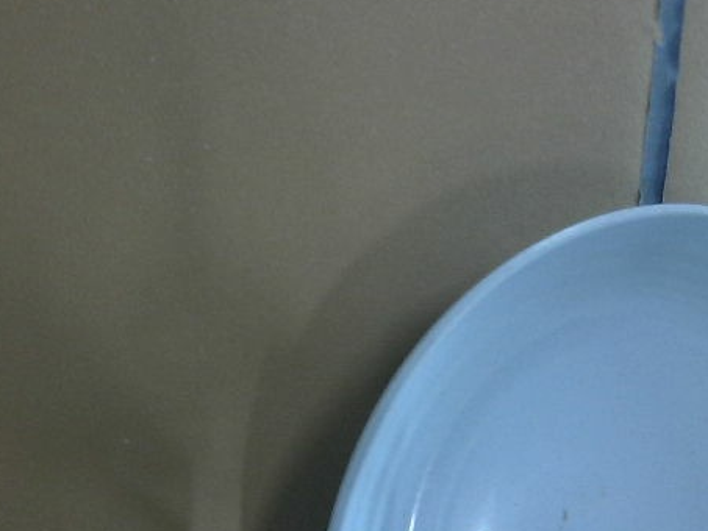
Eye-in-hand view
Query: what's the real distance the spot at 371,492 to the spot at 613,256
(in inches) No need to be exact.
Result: Just about 4 in.
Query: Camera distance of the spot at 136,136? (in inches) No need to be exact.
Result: The depth is 7 in.
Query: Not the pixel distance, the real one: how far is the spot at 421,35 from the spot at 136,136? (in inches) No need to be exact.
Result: Just about 3 in.
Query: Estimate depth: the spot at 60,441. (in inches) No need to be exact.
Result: Close to 6 in.
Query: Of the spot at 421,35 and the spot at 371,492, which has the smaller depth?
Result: Pretty sure it's the spot at 371,492.
